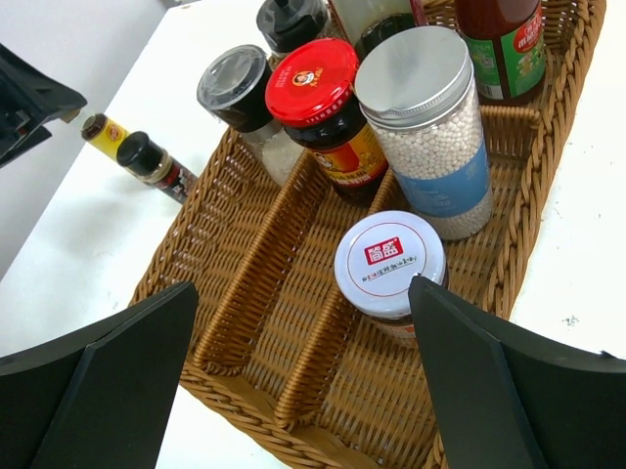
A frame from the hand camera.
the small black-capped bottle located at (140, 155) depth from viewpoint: 37.5 centimeters
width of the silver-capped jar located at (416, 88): 5.3 centimeters
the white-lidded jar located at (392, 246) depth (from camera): 21.4 centimeters
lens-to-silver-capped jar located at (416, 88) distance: 18.4 centimeters
